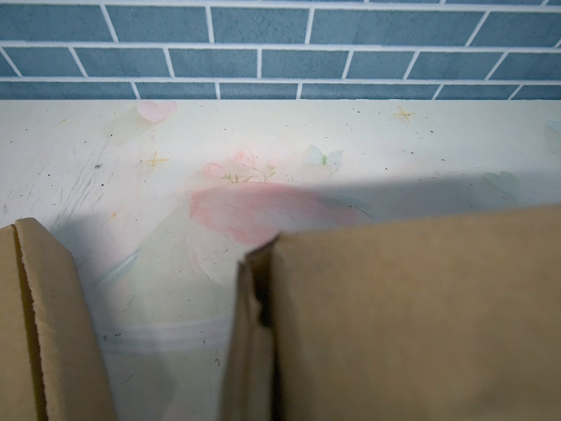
Under 0.095 m from the camera, the point at (138, 236)?
A) Yes
B) No
B

Depth reading at the point at (254, 106)?
A) 0.644 m
B) 0.339 m
C) 1.225 m
B

How do the point at (21, 346) and the point at (19, 176) compare, which is closer to the camera?
A) the point at (19, 176)
B) the point at (21, 346)
B

The point at (93, 206) and the point at (138, 236): distance?
A) 0.063 m
B) 0.040 m
A

Along the viewing direction, how far away is the point at (262, 15)?
A) 0.616 m
B) 0.310 m
B

Tell me if the point at (178, 34) is farther away than the point at (93, 206).
A) Yes
B) No
A

